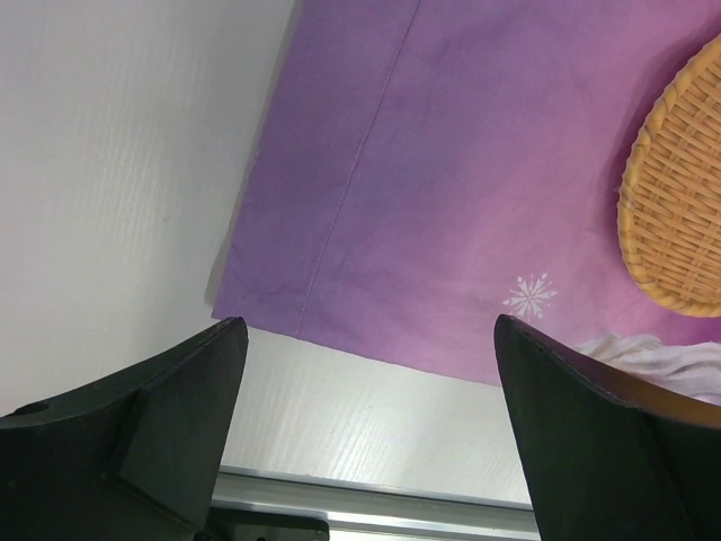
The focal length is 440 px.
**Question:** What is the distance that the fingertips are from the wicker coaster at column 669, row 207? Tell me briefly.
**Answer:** 216 millimeters from the fingertips.

